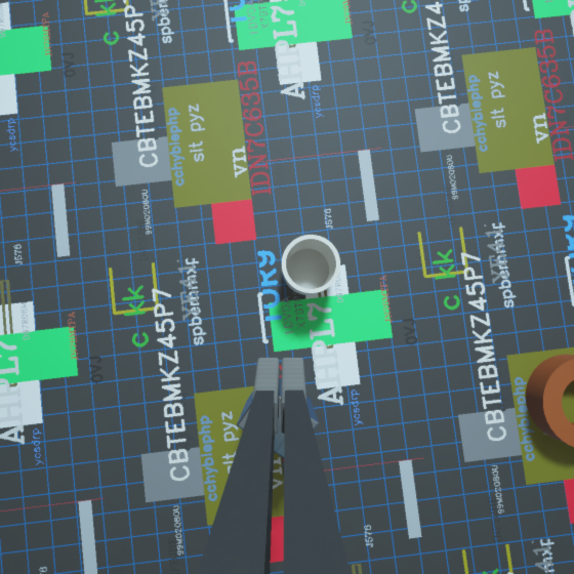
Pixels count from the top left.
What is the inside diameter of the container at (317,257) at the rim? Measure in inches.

1.1

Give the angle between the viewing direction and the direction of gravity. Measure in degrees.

4

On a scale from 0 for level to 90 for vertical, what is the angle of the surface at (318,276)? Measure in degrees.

0

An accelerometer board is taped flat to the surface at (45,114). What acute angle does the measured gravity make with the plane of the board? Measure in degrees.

90

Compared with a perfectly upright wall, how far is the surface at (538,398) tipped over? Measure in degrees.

2

